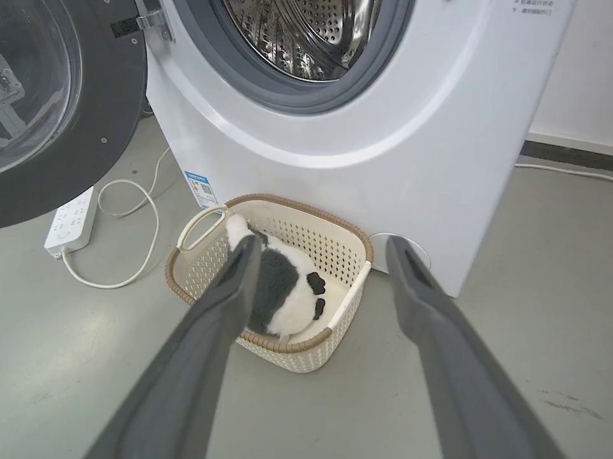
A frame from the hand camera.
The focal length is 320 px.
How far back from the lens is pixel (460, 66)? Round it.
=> Approx. 29 cm.
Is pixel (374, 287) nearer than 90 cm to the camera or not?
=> Yes.
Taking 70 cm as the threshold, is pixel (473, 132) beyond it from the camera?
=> No.
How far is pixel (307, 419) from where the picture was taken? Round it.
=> Approx. 46 cm.
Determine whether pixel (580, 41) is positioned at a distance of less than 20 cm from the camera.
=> No.
